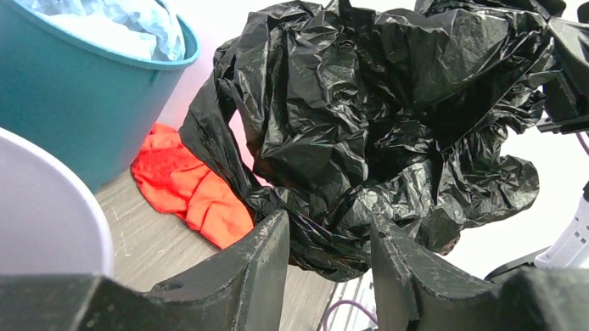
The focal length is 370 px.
Quick question: does the trash bag at (378, 98) need to move left to line up with the motionless gripper?
A: Yes
B: No
-> A
In the frame, is the teal-green bin at (75, 96) right or left of the jaws?
A: right
B: left
-> B
Pick the trash bag at (378, 98) as your reference: is the trash bin at (42, 234) to the left or to the right in the frame?
A: right
B: left
-> B
If the robot picked up the trash bin at (42, 234) and carried it over to the trash bag at (378, 98), would it move up or down in the image?
A: up
B: down
-> A
After the gripper moves 5.8 in in its pointing direction, are the fingertips beyond the point level with the trash bag at (378, 98)?
A: No
B: Yes
-> B
